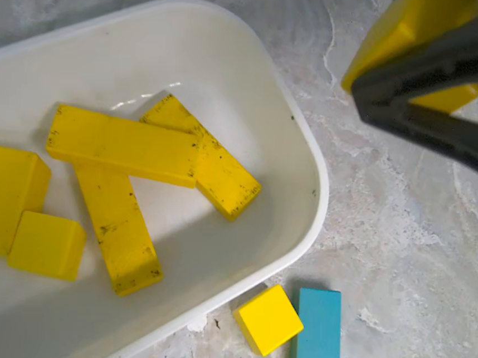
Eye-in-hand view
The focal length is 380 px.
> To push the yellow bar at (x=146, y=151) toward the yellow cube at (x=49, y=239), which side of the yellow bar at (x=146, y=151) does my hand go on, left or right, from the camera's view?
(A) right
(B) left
A
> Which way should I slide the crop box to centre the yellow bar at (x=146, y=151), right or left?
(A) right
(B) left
B
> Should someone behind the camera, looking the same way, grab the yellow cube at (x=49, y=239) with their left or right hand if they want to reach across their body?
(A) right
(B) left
A
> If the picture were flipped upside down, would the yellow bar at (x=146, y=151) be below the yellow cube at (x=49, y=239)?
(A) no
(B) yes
B
